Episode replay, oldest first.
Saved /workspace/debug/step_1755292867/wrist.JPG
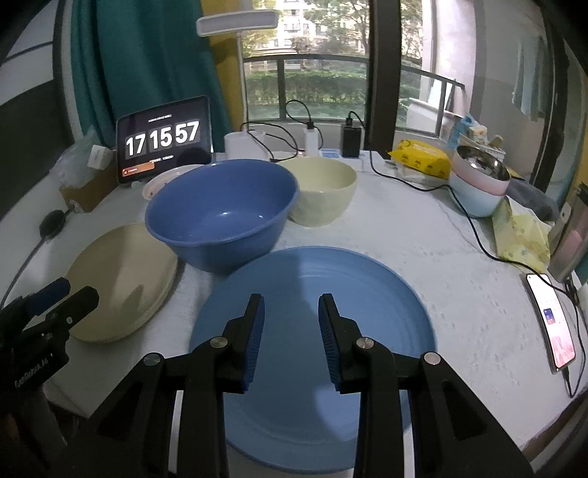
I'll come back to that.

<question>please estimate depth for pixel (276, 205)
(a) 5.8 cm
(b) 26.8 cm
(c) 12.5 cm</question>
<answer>b</answer>
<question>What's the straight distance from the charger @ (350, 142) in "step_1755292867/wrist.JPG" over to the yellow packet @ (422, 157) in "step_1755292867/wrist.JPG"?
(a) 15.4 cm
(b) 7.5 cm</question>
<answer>a</answer>
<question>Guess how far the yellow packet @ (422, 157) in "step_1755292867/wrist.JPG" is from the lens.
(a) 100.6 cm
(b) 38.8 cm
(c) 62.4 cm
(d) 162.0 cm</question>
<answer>b</answer>
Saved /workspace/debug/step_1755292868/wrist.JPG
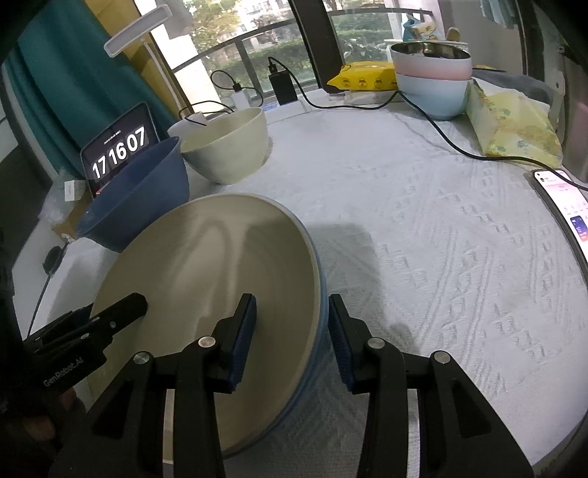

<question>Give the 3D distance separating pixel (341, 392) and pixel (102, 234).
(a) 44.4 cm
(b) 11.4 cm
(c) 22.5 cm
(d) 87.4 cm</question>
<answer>c</answer>
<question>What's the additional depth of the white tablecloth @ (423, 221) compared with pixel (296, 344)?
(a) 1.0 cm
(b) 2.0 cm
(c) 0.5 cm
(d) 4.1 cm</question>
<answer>d</answer>
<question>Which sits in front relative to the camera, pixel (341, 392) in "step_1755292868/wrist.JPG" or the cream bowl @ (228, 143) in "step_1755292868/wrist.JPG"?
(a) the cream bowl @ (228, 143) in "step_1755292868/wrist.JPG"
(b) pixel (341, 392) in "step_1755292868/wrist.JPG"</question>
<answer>b</answer>
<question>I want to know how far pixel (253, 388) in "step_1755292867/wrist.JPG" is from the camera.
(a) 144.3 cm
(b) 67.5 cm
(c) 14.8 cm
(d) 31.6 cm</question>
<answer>c</answer>
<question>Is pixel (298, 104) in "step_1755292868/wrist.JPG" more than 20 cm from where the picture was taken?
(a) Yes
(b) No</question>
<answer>a</answer>
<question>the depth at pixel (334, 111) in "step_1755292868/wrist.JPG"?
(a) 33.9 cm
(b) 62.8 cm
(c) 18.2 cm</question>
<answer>a</answer>
